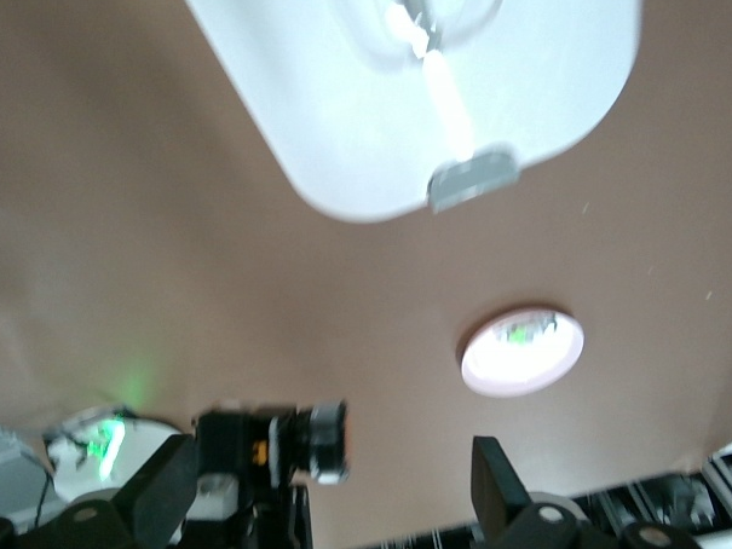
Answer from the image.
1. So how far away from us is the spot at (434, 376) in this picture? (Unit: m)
0.737 metres from the camera.
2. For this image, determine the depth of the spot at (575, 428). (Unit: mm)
Roughly 898 millimetres.
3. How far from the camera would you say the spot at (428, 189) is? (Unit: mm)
Roughly 336 millimetres.
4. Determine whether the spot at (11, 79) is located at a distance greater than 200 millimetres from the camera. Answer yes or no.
Yes
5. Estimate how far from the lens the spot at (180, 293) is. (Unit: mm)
About 570 millimetres from the camera.
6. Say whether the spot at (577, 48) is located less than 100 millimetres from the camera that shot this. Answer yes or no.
No
